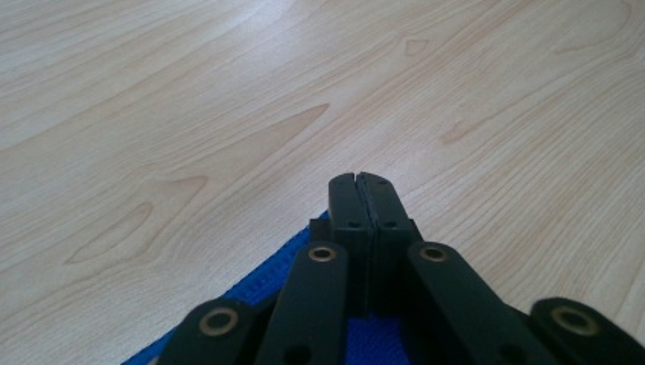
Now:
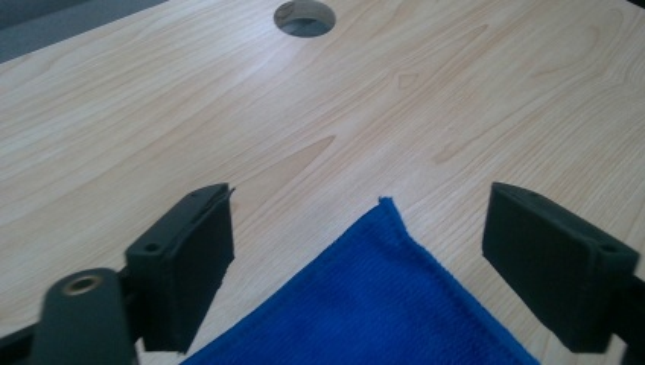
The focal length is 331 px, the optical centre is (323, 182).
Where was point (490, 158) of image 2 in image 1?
[505, 142]
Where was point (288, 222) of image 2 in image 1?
[267, 202]
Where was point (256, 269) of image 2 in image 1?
[225, 256]
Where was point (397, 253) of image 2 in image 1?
hidden
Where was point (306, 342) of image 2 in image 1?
hidden
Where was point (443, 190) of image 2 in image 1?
[450, 175]
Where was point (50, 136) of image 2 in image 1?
out of view
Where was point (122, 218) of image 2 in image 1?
[66, 186]
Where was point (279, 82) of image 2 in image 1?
[267, 38]
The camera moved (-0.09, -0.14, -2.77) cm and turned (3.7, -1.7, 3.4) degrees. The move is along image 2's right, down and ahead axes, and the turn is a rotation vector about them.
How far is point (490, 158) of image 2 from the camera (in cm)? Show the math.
Same point in image 1: (505, 142)
Lens distortion: small
With the camera's turn undone = (505, 142) rotated by (-3.7, 1.7, -3.4) degrees = (515, 152)
Parallax in x = 515 − 490 = 25 px
Pixels from centre = 515 − 323 = 192 px
Depth = (focal length × move right − pixels from centre × move ahead) / parallax = (331 × (-0.09) − 192 × (-2.77)) / 25 = (-29.79 − (-531.84)) / 25 = 502.05 / 25 = 20.1 cm
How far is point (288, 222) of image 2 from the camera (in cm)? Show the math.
Same point in image 1: (267, 202)
Lens distortion: small
With the camera's turn undone = (267, 202) rotated by (-3.7, 1.7, -3.4) degrees = (279, 226)
Parallax in x = 279 − 288 = -9 px, too small to triangulate
Estimated depth ≈ 17.5 cm
